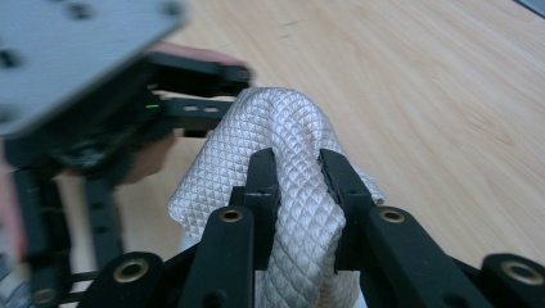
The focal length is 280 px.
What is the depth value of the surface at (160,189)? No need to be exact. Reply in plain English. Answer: 10 in.
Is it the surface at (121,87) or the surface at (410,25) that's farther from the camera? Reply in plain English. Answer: The surface at (410,25).
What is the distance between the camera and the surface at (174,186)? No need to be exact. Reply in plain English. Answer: The surface at (174,186) sits about 10 in away.
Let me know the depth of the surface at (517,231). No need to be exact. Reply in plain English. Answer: I'd estimate 9 in.
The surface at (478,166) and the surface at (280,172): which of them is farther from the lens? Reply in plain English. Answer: The surface at (478,166) is farther.
